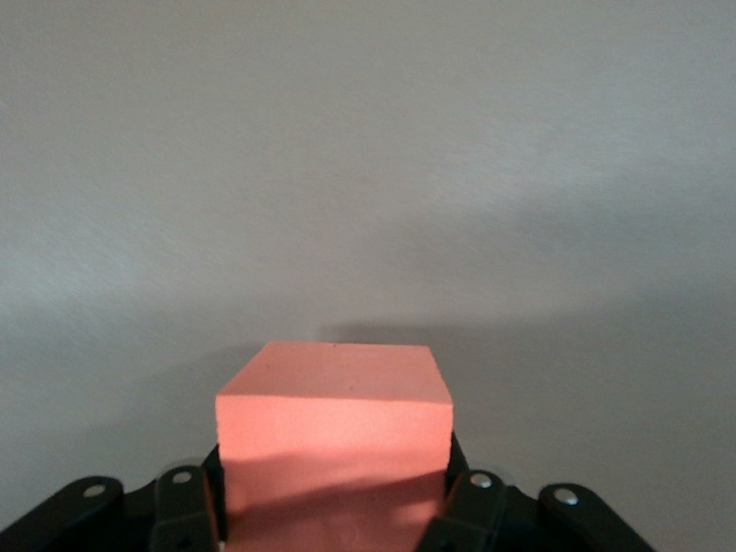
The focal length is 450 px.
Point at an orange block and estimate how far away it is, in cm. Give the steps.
Location: (334, 431)
Opposite edges: (220, 446), (449, 446)
Apparent size = 449 − 220 = 229 px
Physical size ≈ 6.0 cm
Depth = focal length × physical size / apparent size = 450 × 6.0 / 229 = 11.8 cm
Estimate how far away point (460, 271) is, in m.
0.217
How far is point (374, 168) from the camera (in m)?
0.211
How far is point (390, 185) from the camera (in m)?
0.212
